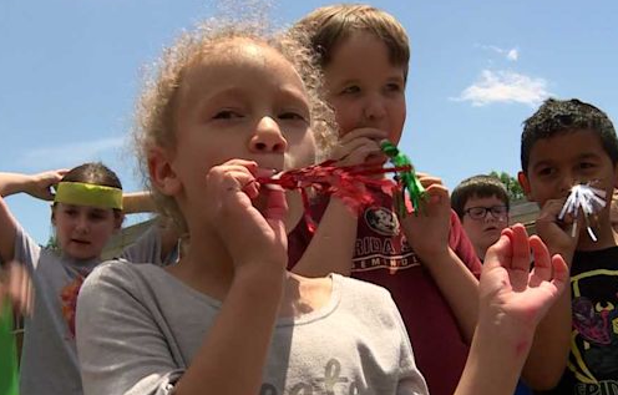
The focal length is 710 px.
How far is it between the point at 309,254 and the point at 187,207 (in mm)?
536

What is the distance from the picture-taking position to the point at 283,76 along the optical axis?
1.65 m

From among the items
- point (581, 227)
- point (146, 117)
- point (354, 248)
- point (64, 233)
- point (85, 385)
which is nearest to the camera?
point (85, 385)

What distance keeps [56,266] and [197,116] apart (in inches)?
127

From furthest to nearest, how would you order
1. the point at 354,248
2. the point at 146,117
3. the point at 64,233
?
the point at 64,233, the point at 354,248, the point at 146,117

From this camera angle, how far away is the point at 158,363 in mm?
1342

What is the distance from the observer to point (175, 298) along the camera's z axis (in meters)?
1.48

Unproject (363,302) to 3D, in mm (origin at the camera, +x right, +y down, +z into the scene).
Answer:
(128, 247, 1688)

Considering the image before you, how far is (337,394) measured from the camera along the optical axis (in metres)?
1.43

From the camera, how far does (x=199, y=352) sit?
4.05 ft

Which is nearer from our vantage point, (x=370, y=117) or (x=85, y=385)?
(x=85, y=385)

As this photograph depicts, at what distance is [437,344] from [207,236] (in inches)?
32.3

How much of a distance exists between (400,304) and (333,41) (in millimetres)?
951

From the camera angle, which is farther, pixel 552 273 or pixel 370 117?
pixel 370 117

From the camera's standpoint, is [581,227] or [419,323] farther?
[581,227]

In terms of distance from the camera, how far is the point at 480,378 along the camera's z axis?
1410 mm

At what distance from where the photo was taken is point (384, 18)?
2.55 m

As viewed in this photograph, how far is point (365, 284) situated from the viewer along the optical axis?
1.76m

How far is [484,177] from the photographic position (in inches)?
243

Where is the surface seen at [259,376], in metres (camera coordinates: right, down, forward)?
(-0.08, 0.31, 1.24)

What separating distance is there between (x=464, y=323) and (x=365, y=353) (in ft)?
2.04

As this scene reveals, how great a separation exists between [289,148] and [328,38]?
101cm

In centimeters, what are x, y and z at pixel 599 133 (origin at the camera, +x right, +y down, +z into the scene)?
(123, -27, 300)
